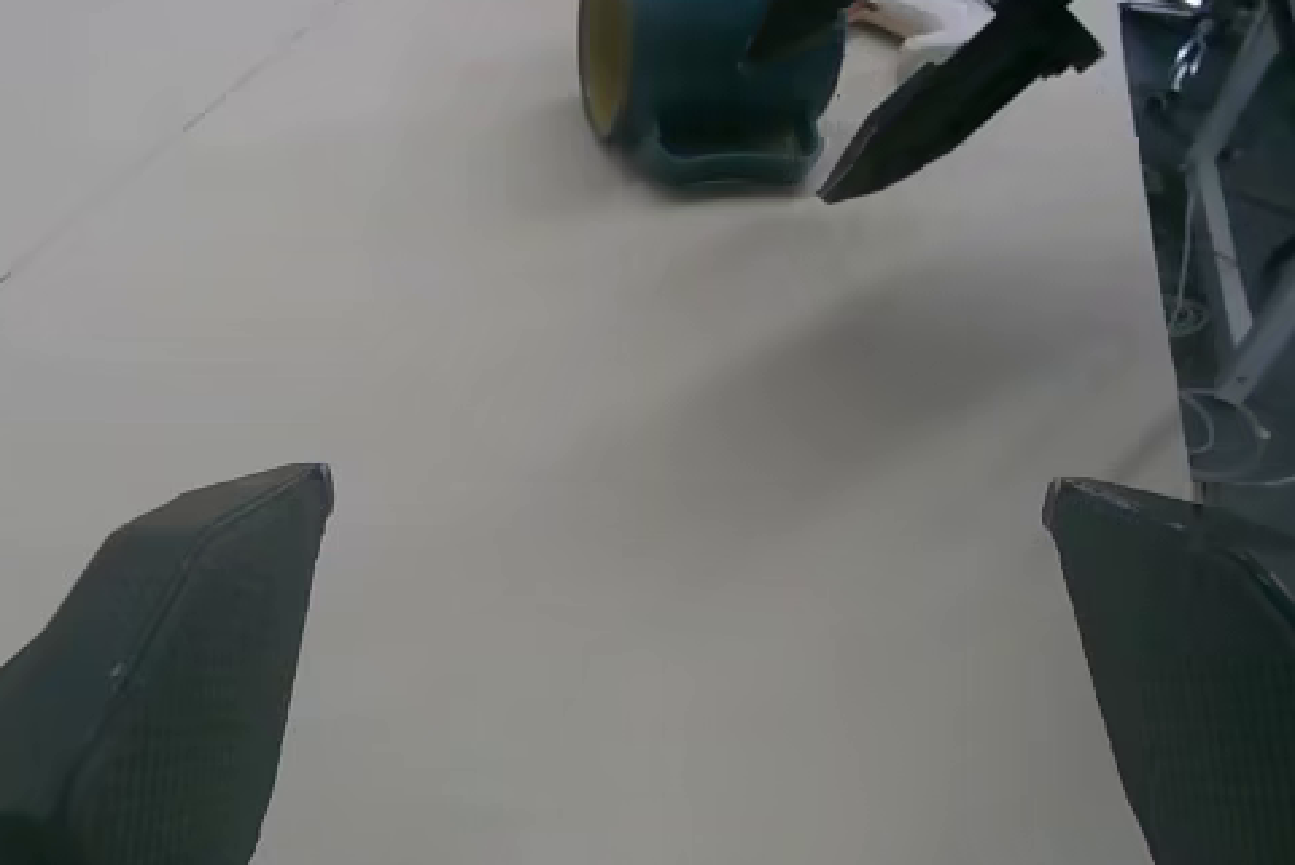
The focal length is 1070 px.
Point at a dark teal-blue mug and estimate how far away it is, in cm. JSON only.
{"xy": [671, 6], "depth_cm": 41.7}
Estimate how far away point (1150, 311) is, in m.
0.43
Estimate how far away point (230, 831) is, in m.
0.08
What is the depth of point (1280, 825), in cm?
6.8
